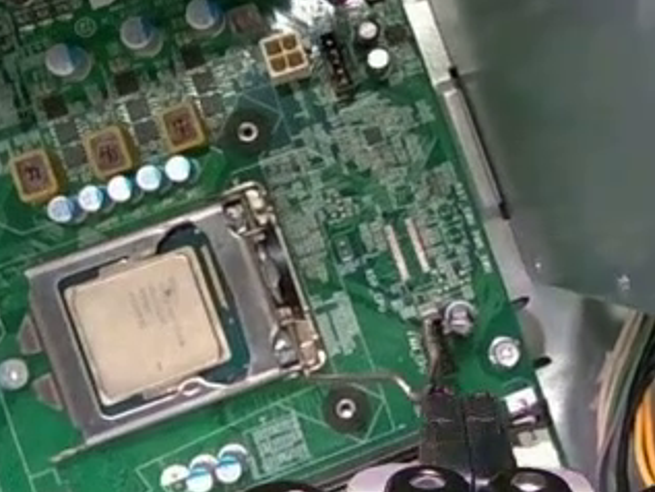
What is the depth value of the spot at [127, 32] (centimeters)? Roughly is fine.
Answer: 20
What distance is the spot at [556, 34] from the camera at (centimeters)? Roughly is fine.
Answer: 14
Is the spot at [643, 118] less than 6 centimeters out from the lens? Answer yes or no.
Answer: no
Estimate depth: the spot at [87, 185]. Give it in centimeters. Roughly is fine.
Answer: 21
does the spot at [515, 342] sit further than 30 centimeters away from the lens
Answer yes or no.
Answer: no
